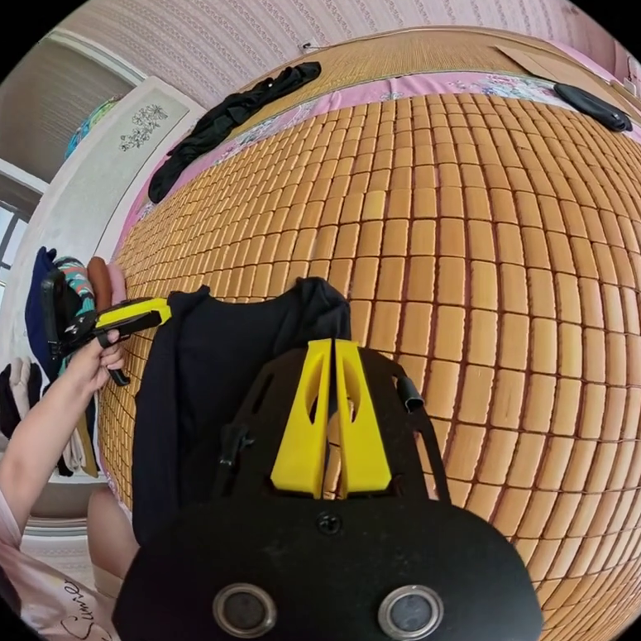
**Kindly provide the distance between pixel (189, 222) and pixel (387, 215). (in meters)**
about 0.38 m

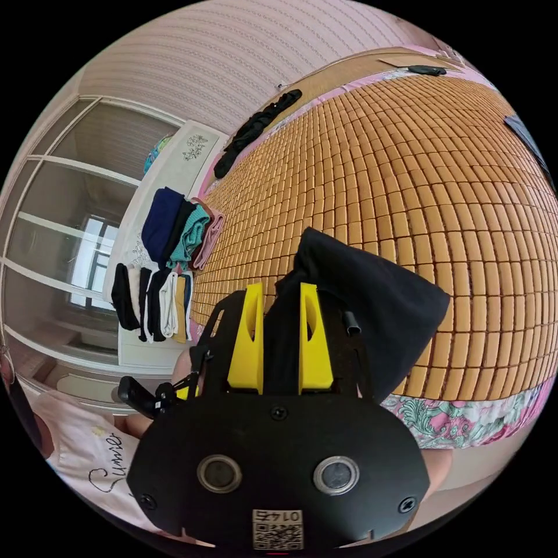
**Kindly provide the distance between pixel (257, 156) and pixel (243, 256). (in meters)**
about 0.45 m

